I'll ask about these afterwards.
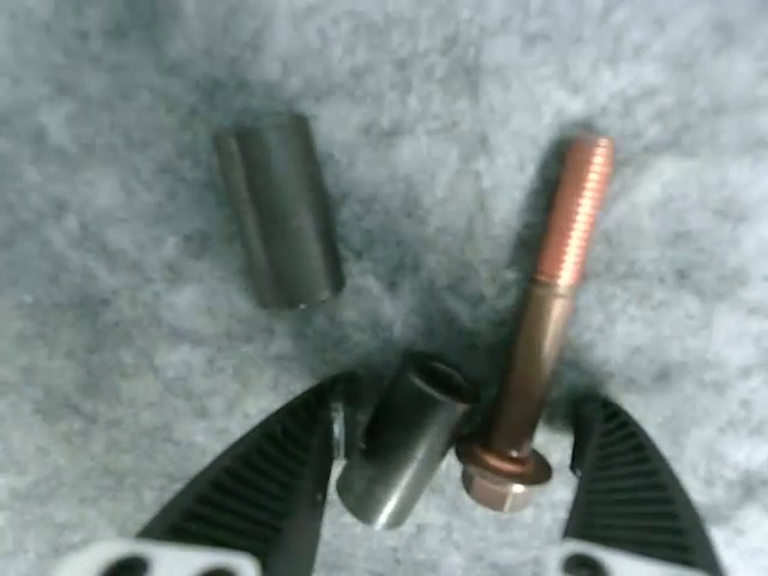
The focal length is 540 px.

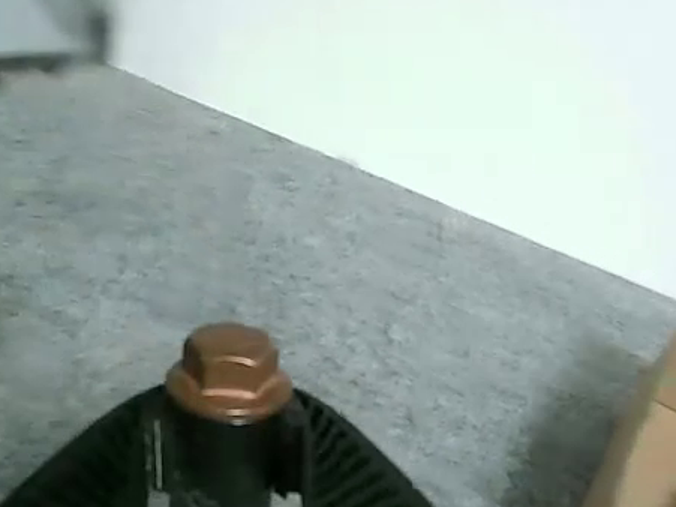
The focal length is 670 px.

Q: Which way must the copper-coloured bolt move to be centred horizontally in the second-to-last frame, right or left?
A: left
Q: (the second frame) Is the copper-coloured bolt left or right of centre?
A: left
